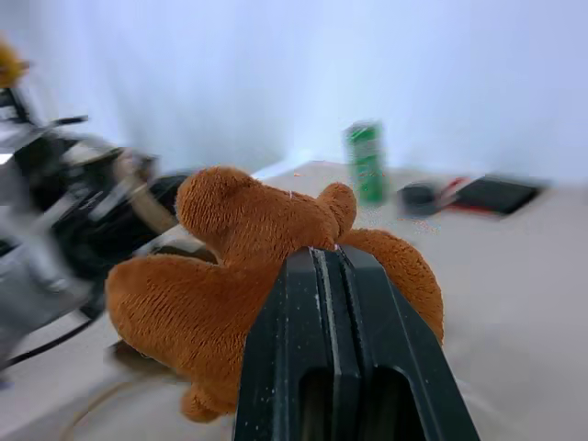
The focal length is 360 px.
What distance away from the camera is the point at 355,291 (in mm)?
70

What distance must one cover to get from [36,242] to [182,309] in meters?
0.18

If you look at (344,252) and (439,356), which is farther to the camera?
(344,252)

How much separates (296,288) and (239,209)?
5.5cm

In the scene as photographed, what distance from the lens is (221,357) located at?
0.11 m

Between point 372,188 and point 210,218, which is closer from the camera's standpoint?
point 210,218

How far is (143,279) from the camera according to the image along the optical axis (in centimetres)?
11.6

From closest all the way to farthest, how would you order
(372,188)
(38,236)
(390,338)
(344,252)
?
(390,338) < (344,252) < (38,236) < (372,188)

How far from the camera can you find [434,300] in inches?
4.80

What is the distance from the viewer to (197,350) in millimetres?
110

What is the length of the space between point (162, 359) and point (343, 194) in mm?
90

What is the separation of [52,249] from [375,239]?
0.694ft

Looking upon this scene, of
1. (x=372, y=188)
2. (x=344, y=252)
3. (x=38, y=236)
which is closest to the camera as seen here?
(x=344, y=252)

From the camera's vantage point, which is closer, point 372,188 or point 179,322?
point 179,322

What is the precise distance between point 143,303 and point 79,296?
0.17m

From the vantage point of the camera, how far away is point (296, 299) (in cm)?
6.9

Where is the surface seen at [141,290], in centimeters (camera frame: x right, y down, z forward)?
(-4.6, 2.2, 11.4)

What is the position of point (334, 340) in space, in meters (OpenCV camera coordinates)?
(0.008, 0.020, 0.062)

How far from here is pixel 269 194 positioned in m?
0.12

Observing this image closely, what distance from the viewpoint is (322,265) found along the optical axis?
8.3 cm

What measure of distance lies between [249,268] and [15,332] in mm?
242

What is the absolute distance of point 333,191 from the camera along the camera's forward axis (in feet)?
0.49

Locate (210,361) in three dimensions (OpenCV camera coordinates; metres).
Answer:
(-0.024, 0.043, 0.109)
